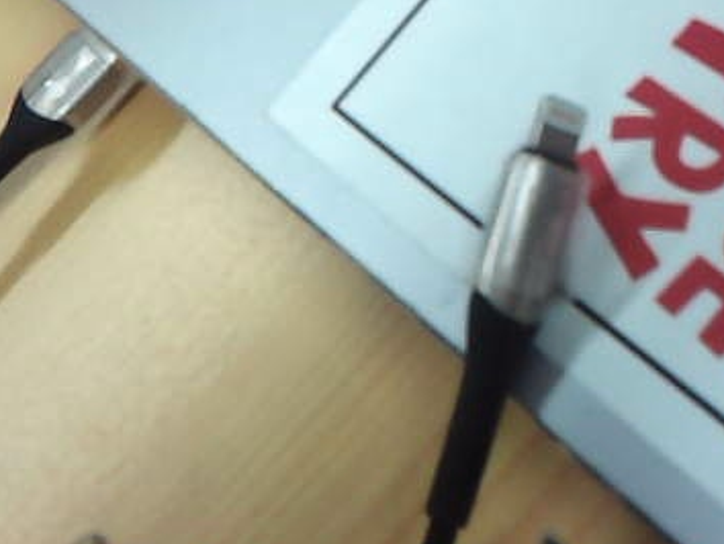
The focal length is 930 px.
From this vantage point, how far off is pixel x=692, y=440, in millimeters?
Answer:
Somewhere near 103 millimeters.
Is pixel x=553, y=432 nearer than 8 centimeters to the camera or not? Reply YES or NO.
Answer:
NO
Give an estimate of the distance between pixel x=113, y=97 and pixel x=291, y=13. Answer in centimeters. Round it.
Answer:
Around 5 centimeters, point to point.
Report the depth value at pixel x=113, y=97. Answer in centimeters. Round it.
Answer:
18 centimeters, roughly.
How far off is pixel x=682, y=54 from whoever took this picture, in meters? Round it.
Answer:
It's 0.12 meters away.
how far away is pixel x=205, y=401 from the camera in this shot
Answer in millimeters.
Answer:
Maybe 153 millimeters.
